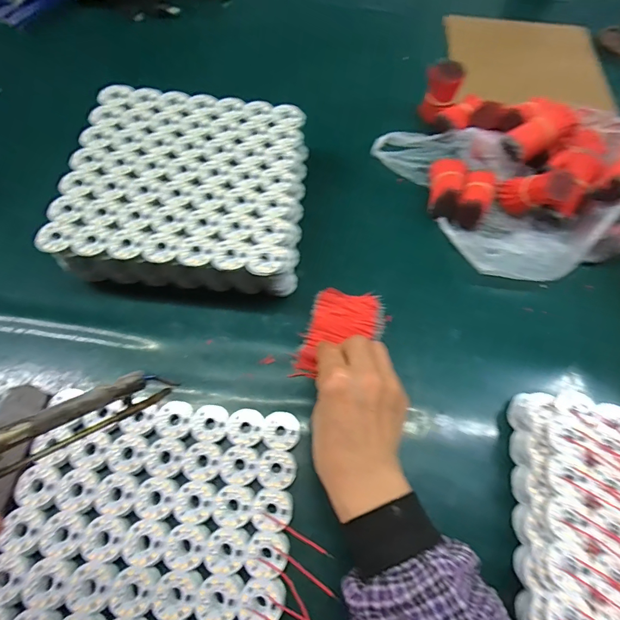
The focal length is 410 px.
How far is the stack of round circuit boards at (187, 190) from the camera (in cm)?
42.8
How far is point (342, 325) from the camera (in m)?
0.387
